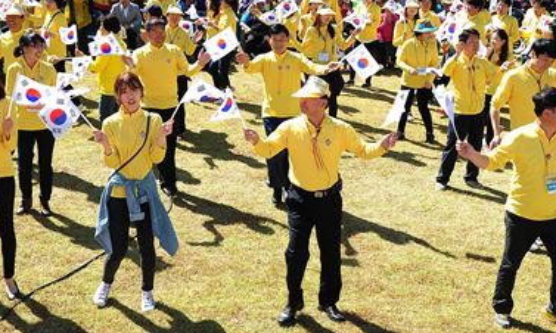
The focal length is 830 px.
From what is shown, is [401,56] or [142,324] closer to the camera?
[142,324]

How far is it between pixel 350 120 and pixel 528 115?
209 inches

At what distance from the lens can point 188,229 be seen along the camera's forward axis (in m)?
8.76

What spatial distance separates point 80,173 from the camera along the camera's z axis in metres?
10.4

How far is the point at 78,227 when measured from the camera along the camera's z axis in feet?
28.4

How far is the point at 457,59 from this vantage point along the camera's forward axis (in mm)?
9574

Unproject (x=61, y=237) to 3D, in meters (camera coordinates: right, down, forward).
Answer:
(-2.20, 0.73, 8.36)

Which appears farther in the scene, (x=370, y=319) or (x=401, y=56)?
(x=401, y=56)

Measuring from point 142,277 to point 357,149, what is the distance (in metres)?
2.20

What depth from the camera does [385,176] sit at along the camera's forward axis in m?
10.8

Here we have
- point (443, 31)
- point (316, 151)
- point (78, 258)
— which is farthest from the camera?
point (443, 31)

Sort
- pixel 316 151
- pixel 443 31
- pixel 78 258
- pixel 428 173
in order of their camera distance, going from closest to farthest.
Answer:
pixel 316 151 → pixel 78 258 → pixel 428 173 → pixel 443 31

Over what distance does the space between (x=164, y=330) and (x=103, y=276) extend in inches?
29.3

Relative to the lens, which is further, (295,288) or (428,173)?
(428,173)

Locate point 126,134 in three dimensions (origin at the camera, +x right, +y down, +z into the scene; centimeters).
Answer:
(-118, -25, 642)

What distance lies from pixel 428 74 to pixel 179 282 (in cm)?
567

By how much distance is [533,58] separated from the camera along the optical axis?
823 centimetres

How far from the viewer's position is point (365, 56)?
9594mm

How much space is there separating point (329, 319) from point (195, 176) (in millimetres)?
4143

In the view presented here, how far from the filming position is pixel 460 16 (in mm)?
13364

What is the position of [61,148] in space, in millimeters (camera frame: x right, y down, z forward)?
(-3018, -256, 11443)

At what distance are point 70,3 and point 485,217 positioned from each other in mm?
8602

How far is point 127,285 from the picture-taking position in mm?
7368
